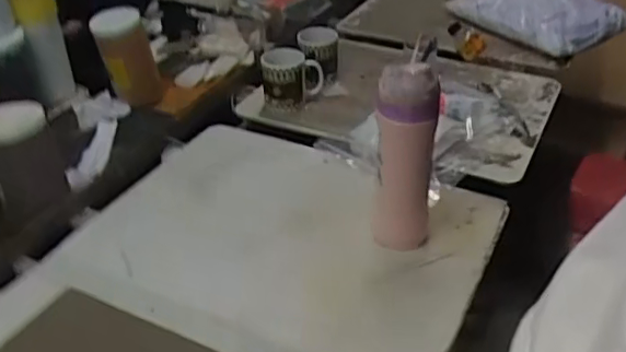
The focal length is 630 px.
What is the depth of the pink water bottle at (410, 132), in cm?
81.4
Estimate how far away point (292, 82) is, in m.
1.17
